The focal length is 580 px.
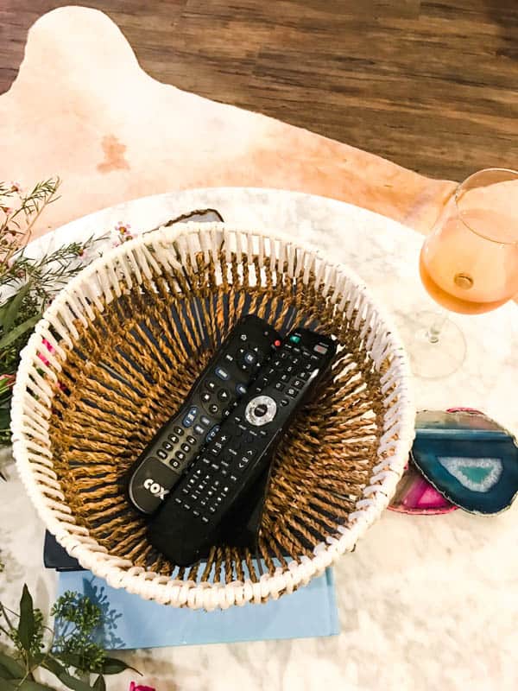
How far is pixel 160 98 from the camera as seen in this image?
52.6 inches

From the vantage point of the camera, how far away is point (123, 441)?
1.90 feet

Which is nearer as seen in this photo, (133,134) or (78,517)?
(78,517)

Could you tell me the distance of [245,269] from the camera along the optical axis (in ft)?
2.06

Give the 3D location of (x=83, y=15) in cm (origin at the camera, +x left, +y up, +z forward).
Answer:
(47, 88, 153)

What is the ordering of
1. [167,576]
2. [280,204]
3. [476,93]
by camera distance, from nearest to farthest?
[167,576], [280,204], [476,93]

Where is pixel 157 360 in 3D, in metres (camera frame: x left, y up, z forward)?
(0.11, -0.02, 0.64)

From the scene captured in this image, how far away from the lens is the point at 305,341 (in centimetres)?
58

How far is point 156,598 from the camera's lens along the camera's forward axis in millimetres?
418

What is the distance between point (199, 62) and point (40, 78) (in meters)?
0.40

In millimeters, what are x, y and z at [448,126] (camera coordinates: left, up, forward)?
(-476, 549, 1444)

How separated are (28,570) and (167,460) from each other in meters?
0.17

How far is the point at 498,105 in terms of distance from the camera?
4.87 feet

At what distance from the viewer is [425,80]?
151 centimetres

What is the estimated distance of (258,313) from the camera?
638 millimetres

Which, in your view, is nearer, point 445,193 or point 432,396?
point 432,396

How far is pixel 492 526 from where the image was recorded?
0.57 meters

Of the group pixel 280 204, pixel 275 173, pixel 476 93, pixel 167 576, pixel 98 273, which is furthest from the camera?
pixel 476 93

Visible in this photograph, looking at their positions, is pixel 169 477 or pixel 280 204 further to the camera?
pixel 280 204

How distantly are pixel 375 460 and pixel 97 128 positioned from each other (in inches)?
42.2

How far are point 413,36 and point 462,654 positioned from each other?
1.58 meters

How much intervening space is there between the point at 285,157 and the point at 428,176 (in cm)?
35

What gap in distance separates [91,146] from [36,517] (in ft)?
3.04
